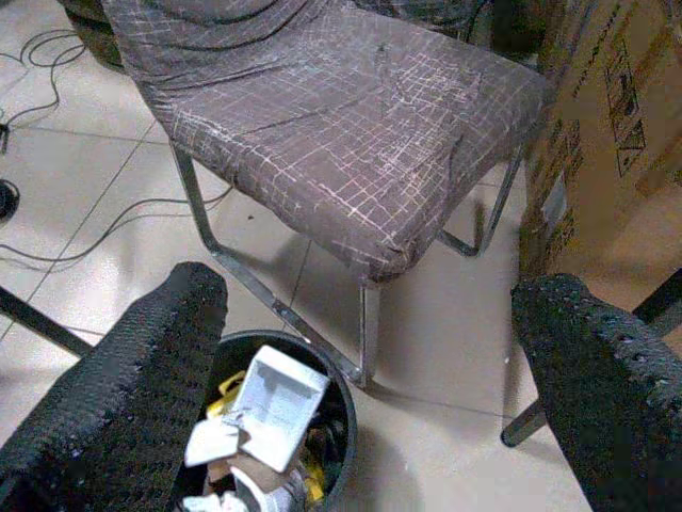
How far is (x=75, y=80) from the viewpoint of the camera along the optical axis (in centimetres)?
128.7

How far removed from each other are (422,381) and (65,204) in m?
0.912

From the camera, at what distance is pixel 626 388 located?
63 millimetres

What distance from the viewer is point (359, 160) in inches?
19.08

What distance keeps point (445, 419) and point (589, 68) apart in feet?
2.038

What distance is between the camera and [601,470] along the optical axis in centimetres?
7.1

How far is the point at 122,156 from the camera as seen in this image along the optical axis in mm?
1096

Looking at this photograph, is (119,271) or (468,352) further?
(119,271)

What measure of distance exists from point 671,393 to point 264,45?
69.7 centimetres

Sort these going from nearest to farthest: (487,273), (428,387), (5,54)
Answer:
(428,387), (487,273), (5,54)

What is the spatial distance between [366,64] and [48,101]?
3.622 ft

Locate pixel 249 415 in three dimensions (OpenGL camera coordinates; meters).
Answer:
(-0.123, -0.218, -0.572)

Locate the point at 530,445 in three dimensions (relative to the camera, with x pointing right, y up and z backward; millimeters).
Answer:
(307, -315, -696)

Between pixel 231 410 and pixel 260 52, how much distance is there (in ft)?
1.670

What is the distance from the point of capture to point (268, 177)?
48.9cm

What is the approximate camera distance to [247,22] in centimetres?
62.9

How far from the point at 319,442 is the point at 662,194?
0.536 meters

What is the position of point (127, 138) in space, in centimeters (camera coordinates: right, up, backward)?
(-56.8, 30.1, -113.2)

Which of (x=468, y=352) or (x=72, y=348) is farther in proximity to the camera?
(x=468, y=352)

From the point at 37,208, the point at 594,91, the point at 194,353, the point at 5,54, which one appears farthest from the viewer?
the point at 5,54

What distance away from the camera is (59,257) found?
3.085ft

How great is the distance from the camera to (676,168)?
41.8 centimetres

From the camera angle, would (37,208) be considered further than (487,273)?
Yes
